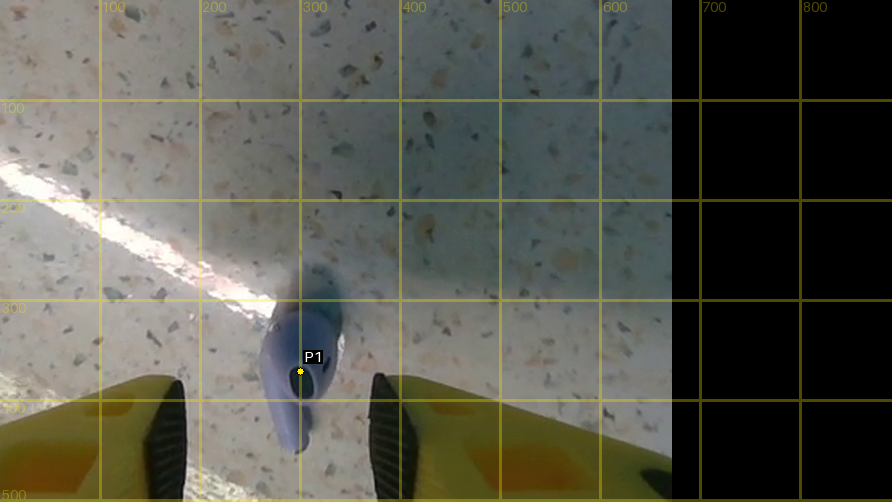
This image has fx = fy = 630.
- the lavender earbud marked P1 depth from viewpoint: 11 cm.
